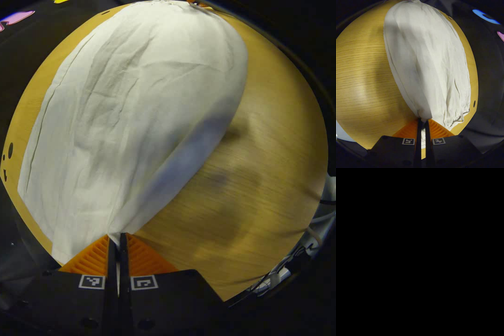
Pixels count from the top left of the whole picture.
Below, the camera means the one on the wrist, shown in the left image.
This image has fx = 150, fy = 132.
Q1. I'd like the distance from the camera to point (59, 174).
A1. 15.4 cm

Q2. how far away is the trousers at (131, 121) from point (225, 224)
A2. 13.1 cm

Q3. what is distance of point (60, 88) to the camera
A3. 17.4 cm

